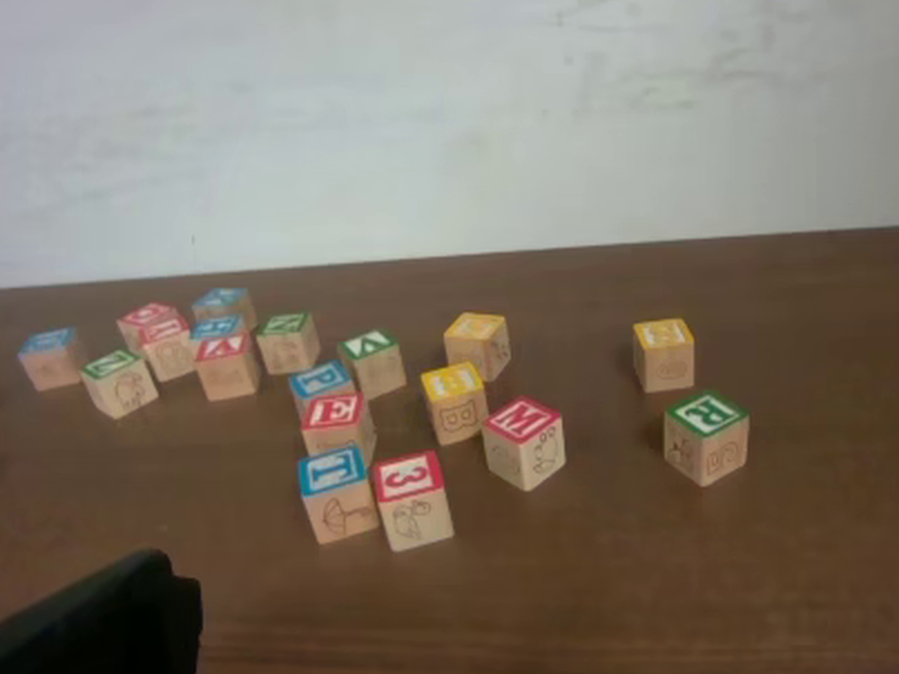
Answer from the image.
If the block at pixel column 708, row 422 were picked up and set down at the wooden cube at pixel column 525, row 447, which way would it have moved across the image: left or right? left
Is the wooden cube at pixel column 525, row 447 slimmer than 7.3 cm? yes
